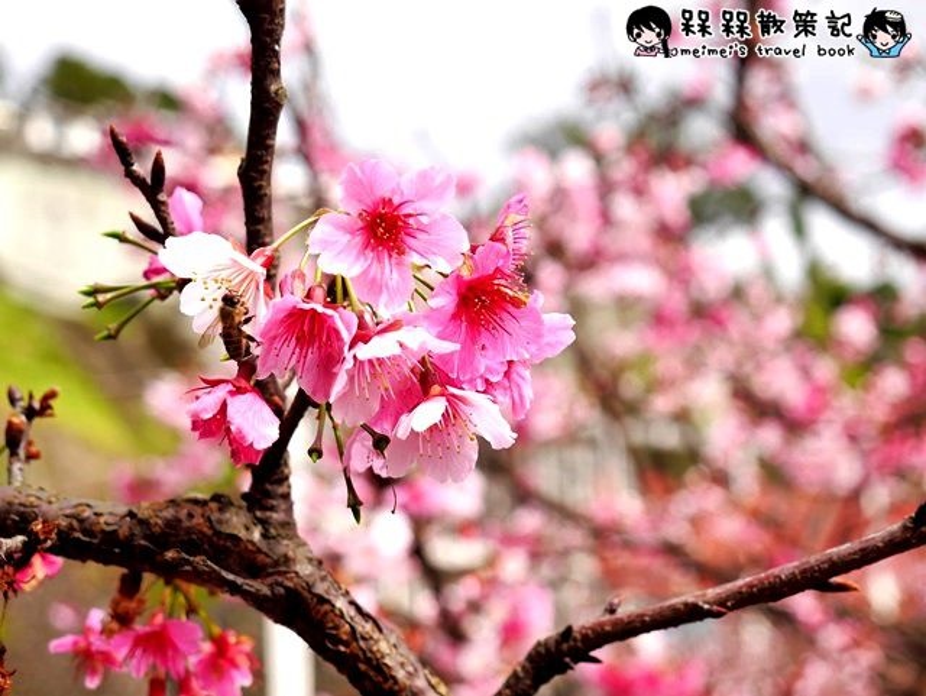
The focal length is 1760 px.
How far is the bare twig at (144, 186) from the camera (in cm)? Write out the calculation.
Opposite edges: (114, 125), (145, 237)
Real size ≈ 2.3 cm
Size in the image = √((145 - 114)² + (237 - 125)²) = 116 px
Distance from the camera = focal length × real size / size in the image = 1760 × 2.3 / 116 = 34.9 cm
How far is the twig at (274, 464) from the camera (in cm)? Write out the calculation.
Opposite edges: (299, 390), (276, 537)
Real size ≈ 3.0 cm
Size in the image = √((299 - 276)² + (537 - 390)²) = 149 px
Distance from the camera = focal length × real size / size in the image = 1760 × 3.0 / 149 = 35.4 cm
